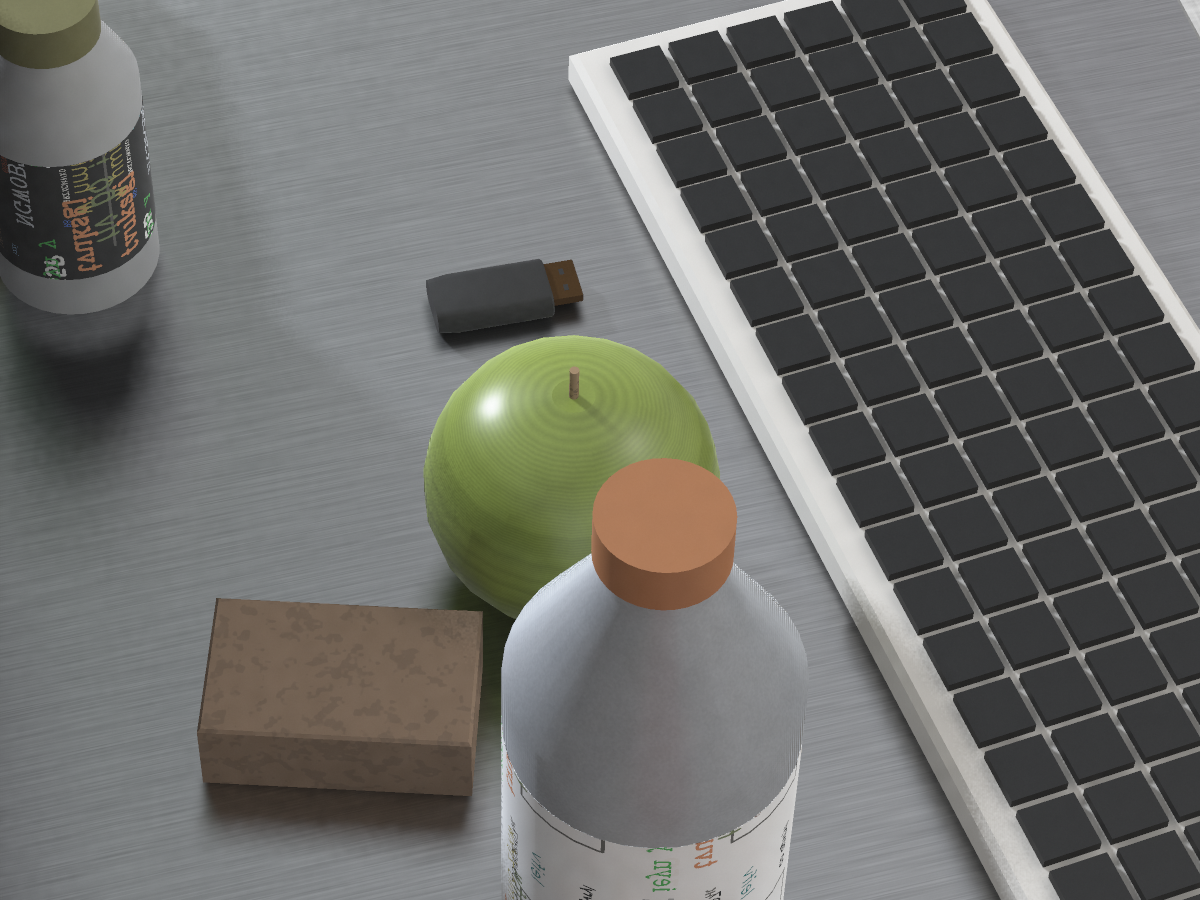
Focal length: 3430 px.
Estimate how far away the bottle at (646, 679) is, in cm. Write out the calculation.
Real size: about 6.7 cm
Edges: (502, 679), (808, 679)
Size in the image = 808 - 502 = 306 px
Depth = focal length * real size / size in the image = 3430 * 6.7 / 306 = 75.1 cm
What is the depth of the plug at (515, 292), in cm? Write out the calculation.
Real size: about 4.4 cm
Edges: (430, 307), (579, 282)
Size in the image = sqrt((579 - 430)^2 + (307 - 282)^2) = 151 px
Depth = focal length * real size / size in the image = 3430 * 4.4 / 151 = 99.9 cm
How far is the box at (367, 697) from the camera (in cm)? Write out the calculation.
Real size: about 7.1 cm
Edges: (203, 689), (479, 703)
Size in the image = sqrt((479 - 203)^2 + (703 - 689)^2) = 276 px
Depth = focal length * real size / size in the image = 3430 * 7.1 / 276 = 88.2 cm
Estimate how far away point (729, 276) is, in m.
0.980
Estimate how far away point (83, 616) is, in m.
0.919
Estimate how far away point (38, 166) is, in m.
0.938
